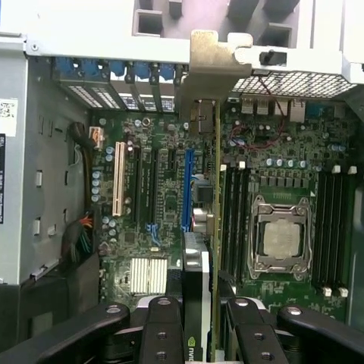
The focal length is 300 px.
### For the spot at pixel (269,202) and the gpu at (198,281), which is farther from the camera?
The spot at pixel (269,202) is the more distant one.

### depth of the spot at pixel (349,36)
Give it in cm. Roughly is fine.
Around 39 cm.

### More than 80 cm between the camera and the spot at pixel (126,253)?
no

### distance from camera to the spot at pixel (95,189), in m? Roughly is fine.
The spot at pixel (95,189) sits about 0.35 m away.

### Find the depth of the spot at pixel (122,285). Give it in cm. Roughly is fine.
I'd say 36 cm.

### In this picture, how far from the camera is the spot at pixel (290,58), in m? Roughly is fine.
0.21 m or so.

